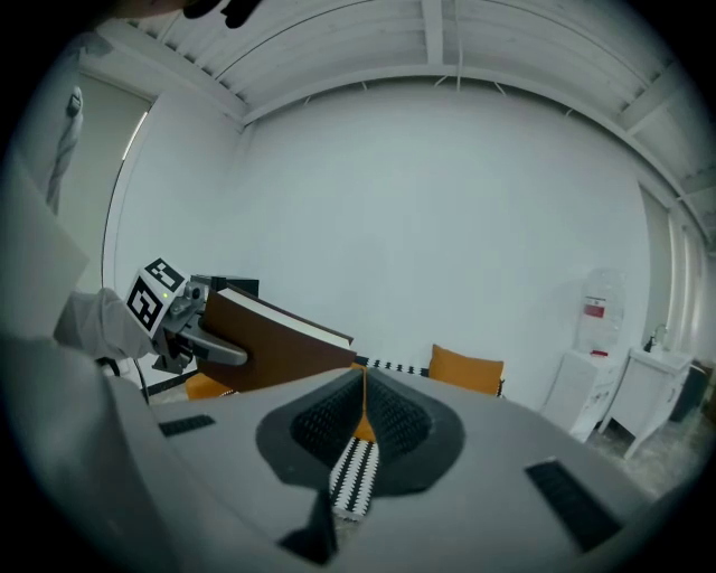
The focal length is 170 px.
1. distance from camera to the point at (282, 289)?
111.6 cm
2. Depth to the point at (386, 132), please.
89.4 cm
3. Okay, the point at (264, 202) versus the point at (407, 338): which one's closer to the camera?
the point at (407, 338)
4. How far away does the point at (461, 180) sit from the point where this was shot?
78.9 cm
5. Does the point at (386, 279) fall at a range of less than 49 cm from the camera?
no
